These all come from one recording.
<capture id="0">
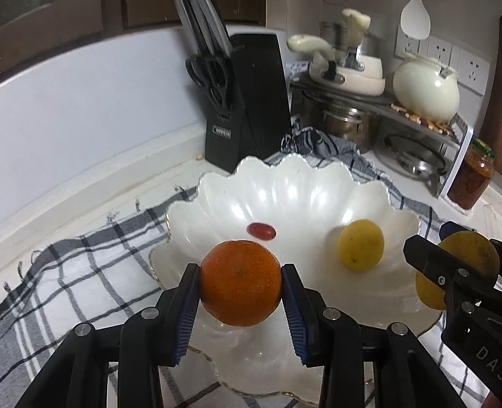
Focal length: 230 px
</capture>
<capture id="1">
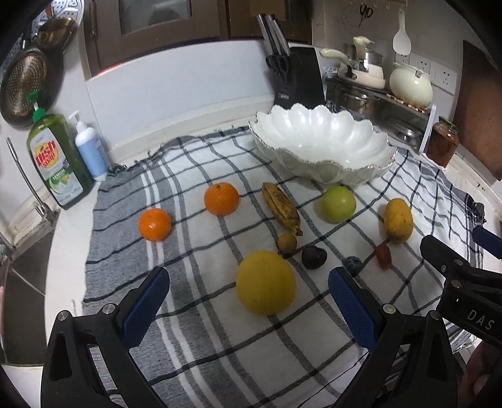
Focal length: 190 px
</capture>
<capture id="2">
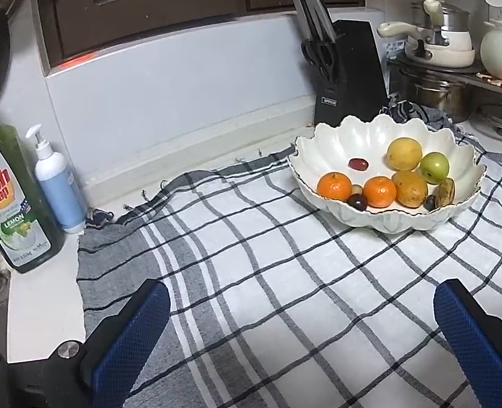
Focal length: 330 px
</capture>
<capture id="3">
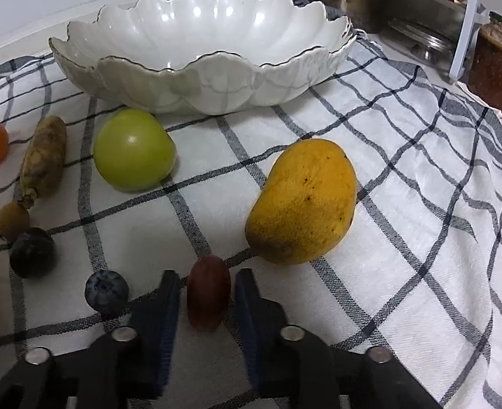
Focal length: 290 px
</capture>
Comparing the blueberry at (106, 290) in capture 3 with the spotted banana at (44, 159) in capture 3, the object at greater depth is the spotted banana.
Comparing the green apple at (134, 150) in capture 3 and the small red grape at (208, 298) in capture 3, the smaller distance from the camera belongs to the small red grape.
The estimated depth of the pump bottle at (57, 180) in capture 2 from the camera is 45 centimeters.
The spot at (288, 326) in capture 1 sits 16 centimeters from the camera.
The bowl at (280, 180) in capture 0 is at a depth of 31 centimeters.
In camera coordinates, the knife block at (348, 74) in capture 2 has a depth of 57 centimeters.
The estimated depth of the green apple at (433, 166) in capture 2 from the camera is 43 centimeters.
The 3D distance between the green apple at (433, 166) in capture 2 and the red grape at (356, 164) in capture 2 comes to 13 centimeters.
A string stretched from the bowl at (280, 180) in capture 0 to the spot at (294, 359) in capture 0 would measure 22 centimeters.
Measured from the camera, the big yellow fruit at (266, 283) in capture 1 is 15 centimeters away.
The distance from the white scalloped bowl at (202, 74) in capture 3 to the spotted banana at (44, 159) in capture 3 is 11 centimeters.
